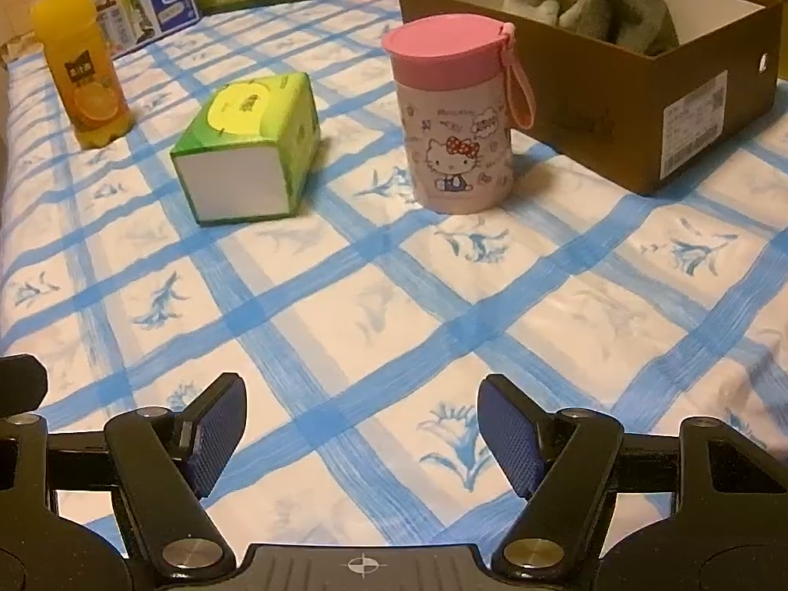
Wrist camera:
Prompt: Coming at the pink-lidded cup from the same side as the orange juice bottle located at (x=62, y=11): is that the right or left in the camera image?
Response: Left.

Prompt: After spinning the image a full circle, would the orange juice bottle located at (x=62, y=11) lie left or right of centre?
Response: Left.

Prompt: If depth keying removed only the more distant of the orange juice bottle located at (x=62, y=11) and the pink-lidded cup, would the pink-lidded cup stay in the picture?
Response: Yes.

